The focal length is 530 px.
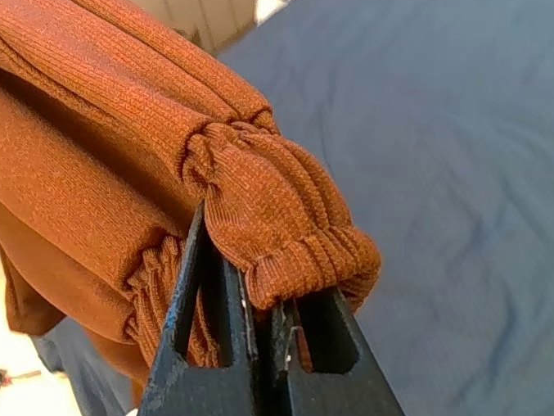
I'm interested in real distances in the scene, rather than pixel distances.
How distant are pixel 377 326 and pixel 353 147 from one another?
250 mm

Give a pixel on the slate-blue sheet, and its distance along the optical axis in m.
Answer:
(533, 175), 0.615 m

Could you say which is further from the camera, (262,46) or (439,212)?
(262,46)

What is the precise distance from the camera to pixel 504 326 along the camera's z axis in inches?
20.20

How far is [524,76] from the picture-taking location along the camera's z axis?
68.5cm

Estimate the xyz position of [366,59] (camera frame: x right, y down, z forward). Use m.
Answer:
(0.122, -0.208, 0.772)

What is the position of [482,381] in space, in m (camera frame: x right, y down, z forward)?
(0.177, 0.151, 0.482)

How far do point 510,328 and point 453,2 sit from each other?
0.487 meters

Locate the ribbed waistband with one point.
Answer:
[280, 217]

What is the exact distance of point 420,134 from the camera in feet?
2.238

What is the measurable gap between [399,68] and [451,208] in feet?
0.768

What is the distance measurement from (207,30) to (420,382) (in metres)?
1.340

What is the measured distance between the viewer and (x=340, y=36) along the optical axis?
2.668 ft

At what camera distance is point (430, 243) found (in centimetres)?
58.9

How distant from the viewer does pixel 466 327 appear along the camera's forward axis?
0.517m

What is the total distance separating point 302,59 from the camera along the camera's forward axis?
31.64 inches

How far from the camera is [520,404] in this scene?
0.465m

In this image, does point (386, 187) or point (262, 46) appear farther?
point (262, 46)
